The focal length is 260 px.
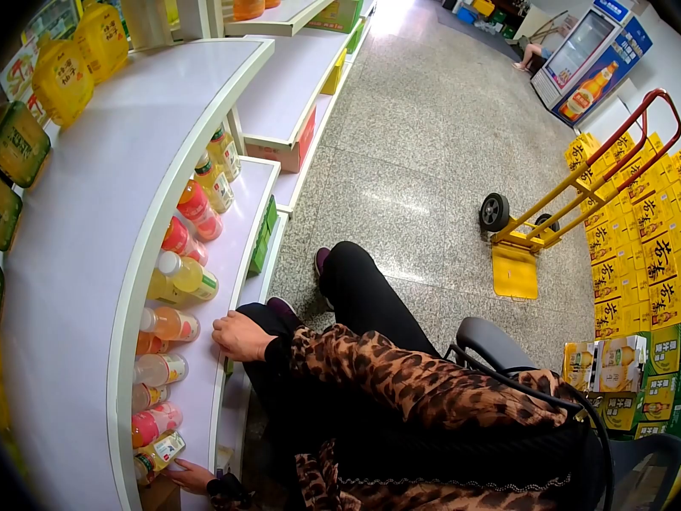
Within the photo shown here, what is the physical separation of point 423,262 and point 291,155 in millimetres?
708

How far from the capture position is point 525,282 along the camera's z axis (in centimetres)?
115.7

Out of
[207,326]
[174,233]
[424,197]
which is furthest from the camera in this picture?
[424,197]

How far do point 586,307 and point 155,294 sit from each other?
2.23m

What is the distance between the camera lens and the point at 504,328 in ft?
3.52

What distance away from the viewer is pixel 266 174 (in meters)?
0.64

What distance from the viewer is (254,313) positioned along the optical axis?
53.8 centimetres

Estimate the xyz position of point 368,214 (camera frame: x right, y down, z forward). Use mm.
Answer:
(119, -177, 1126)

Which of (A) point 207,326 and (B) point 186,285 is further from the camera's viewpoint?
(A) point 207,326

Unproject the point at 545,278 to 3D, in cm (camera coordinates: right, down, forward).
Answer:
(121.8, 14.0, 120.6)

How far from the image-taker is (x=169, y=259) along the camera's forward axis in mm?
351

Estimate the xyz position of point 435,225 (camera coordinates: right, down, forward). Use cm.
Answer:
(44.0, -14.0, 115.7)

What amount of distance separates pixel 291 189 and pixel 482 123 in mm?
1471

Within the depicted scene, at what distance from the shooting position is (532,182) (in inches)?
55.72

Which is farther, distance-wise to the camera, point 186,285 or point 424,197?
point 424,197

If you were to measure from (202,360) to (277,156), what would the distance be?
788 millimetres

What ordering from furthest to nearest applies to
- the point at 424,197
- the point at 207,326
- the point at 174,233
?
1. the point at 424,197
2. the point at 207,326
3. the point at 174,233

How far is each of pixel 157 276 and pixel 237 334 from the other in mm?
185

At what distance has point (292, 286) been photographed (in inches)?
38.95

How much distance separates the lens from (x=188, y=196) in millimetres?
412

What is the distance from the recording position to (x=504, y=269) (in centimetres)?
115.0

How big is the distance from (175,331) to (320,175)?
93.4 centimetres
